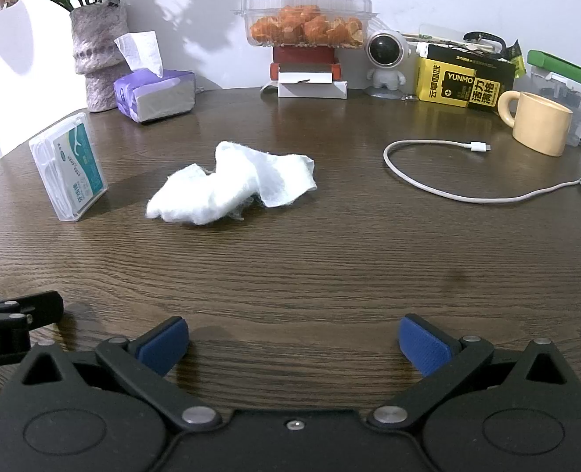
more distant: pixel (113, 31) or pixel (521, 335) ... pixel (113, 31)
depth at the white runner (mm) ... Can't see any white runner.
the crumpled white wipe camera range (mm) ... 227
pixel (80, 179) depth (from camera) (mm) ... 237
